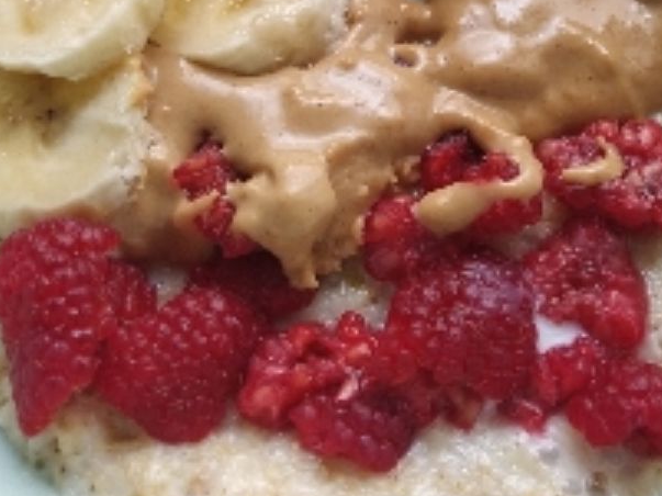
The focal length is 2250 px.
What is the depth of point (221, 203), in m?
0.291
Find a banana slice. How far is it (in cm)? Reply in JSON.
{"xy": [38, 143], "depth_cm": 29.7}
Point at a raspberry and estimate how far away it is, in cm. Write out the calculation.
Position in the image: (58, 311)
Opposite edges: (30, 436), (80, 220)
Apparent span = sqrt((80 - 30)^2 + (436 - 220)^2) = 222 px
Real span: about 2.8 cm
Distance = focal length * real span / apparent span = 2250 * 2.8 / 222 = 28.4 cm
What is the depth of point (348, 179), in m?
0.295
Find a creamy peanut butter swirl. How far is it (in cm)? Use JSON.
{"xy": [439, 75], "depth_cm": 30.4}
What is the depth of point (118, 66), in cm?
29.9
